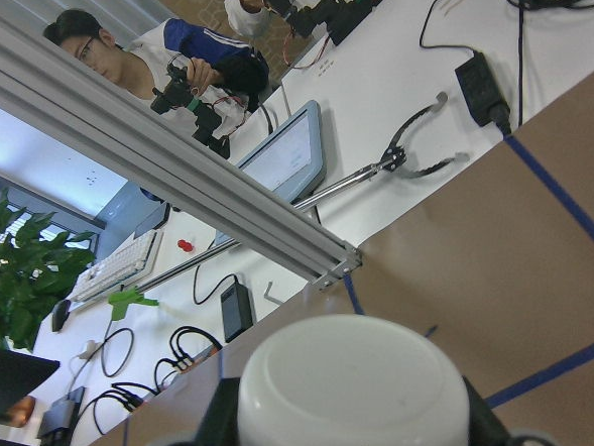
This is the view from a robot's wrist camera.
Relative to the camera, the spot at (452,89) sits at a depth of 71.3cm.
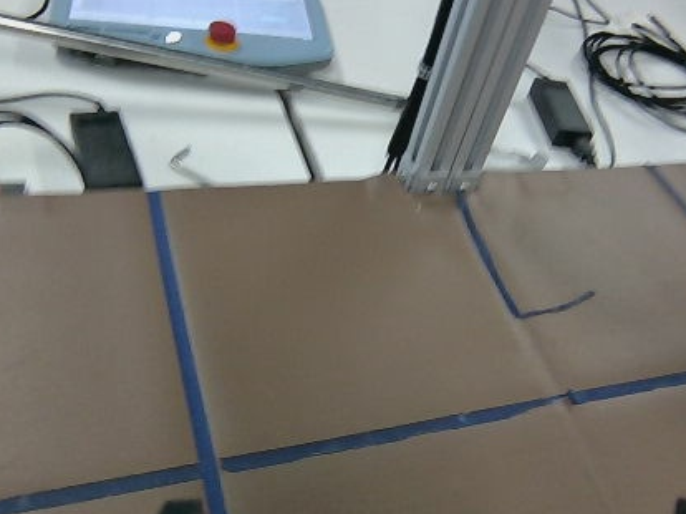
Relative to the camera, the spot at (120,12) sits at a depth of 83.2cm.
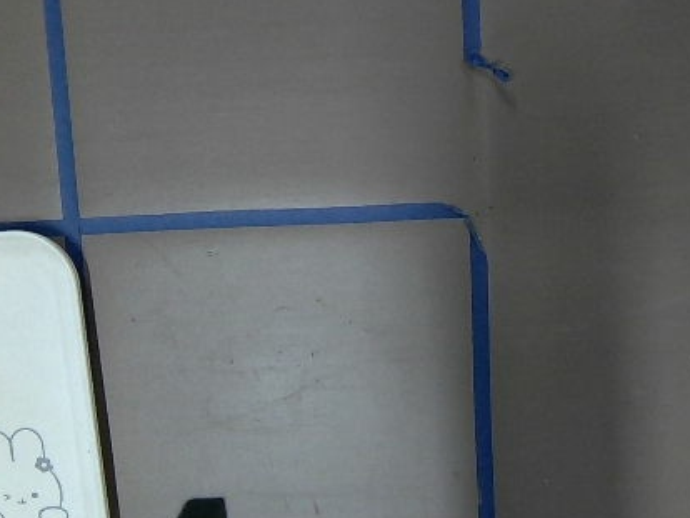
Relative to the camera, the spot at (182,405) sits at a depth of 48.2cm.
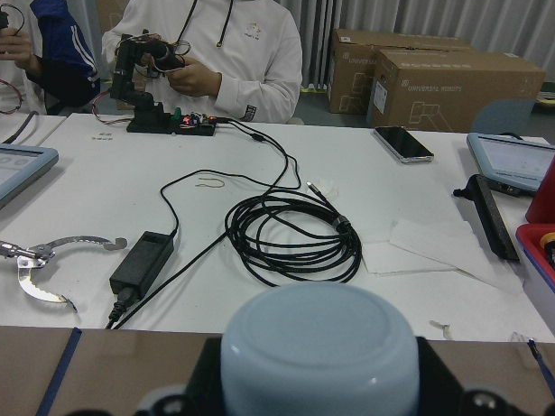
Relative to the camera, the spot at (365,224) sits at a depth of 73.0cm.
